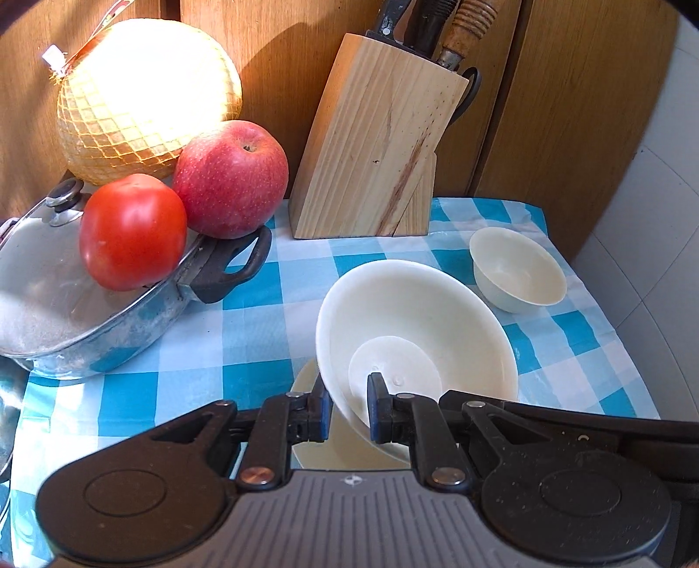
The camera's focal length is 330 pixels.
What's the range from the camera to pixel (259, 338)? 25.8 cm
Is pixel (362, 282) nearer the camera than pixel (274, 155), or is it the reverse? Pixel (362, 282)
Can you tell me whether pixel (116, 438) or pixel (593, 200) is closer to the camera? Pixel (116, 438)
